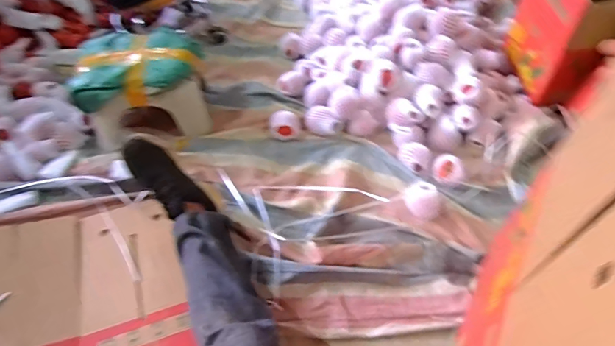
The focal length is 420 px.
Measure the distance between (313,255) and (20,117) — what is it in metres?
0.85

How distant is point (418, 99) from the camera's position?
109.9 cm

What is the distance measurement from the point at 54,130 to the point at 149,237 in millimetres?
386

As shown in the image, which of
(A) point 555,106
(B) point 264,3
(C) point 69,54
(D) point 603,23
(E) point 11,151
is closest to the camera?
(D) point 603,23

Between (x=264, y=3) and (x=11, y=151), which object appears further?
(x=264, y=3)

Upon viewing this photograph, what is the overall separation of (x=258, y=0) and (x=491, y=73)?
894mm

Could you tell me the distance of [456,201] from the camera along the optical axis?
1.01 meters

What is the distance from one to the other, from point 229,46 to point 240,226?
29.14 inches

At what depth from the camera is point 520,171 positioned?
0.99m

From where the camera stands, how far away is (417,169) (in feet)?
3.50

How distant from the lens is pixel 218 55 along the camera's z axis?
1.36 metres

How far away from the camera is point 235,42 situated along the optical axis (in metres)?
1.42

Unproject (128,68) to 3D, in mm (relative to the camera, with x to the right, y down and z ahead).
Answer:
(-429, -251, 995)

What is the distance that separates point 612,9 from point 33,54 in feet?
4.95

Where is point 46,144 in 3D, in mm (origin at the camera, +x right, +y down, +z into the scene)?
(-653, -71, 1041)

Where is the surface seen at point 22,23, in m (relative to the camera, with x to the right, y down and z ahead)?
(-0.867, -0.456, 1.265)

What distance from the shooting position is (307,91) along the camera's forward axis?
1232 mm

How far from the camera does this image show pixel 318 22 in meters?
1.33

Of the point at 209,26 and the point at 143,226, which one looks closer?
the point at 143,226

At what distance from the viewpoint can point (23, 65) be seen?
1200 millimetres

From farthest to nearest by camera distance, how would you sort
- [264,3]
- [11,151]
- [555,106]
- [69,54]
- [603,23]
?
[264,3] > [69,54] > [555,106] > [11,151] > [603,23]

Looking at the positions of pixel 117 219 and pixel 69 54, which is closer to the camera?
pixel 117 219

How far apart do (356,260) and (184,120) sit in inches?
22.11
